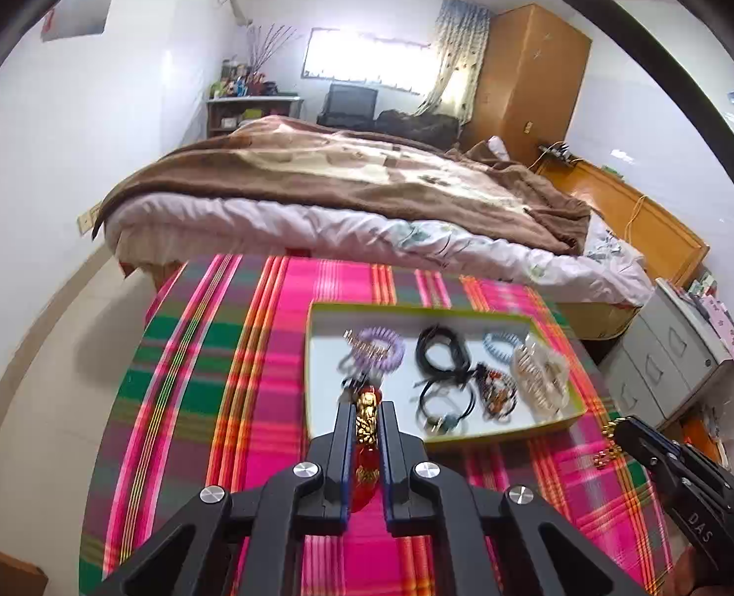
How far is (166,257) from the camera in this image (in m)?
0.612

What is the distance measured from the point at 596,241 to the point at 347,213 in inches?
42.73

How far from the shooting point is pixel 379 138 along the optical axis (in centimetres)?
174.9

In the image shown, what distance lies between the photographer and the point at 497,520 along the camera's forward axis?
0.056 meters

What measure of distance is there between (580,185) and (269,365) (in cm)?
210.8

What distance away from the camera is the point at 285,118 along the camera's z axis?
1.659 meters

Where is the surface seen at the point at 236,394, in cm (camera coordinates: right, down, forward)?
(-11.4, 8.1, 23.6)

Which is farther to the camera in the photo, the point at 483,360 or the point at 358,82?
the point at 358,82

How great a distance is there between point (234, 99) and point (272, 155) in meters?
1.709

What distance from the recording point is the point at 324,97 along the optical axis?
90.58 inches

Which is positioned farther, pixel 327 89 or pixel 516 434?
pixel 327 89

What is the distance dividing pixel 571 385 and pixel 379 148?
63.22 inches

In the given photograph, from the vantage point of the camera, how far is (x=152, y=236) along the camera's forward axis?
58.6 centimetres

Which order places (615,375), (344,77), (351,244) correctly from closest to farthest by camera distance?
1. (351,244)
2. (615,375)
3. (344,77)

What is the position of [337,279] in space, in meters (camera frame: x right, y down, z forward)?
(-0.038, -0.024, 0.394)

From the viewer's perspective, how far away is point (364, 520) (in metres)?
0.172

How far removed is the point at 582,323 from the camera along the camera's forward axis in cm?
84.9

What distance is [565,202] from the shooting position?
1231mm

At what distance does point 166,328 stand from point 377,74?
289.8cm

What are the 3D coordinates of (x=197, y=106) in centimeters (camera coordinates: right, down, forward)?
(-127.5, -151.2, 172.5)

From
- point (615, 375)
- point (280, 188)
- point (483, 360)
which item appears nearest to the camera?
point (483, 360)

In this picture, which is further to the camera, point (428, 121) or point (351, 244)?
point (428, 121)

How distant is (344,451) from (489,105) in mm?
2660
